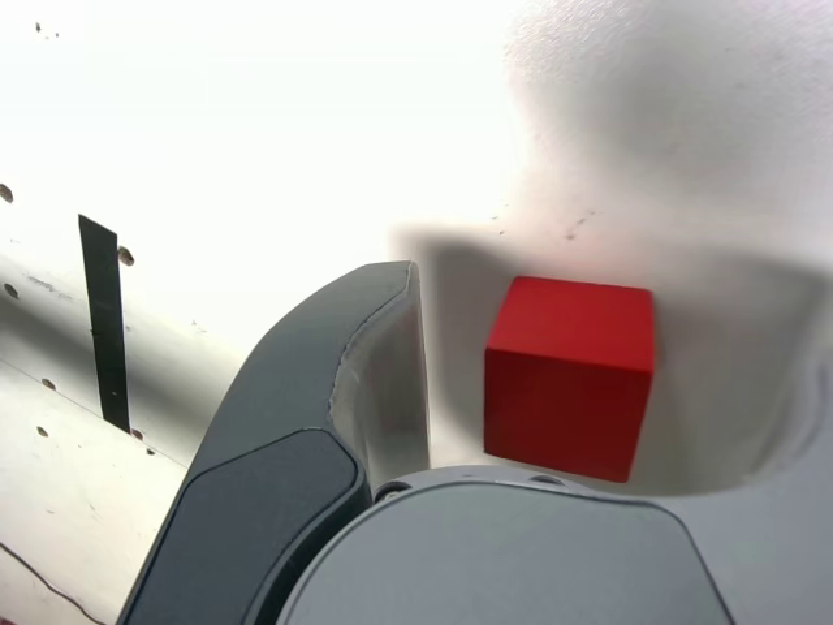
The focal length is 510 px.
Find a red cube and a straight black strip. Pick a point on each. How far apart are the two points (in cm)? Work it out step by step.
Red cube: at (570, 344), depth ≈ 12.1 cm
Straight black strip: at (99, 244), depth ≈ 22.2 cm
Offset in the image plane ≈ 18.0 cm
Depth offset = 22.2 - 12.1 = 10.1 cm
Total distance = √(offset in the image plane² + depth offset²) = √(18.0² + 10.1²) = 20.6 cm
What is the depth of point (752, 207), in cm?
12.6
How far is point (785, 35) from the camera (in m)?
0.107
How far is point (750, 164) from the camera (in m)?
0.121
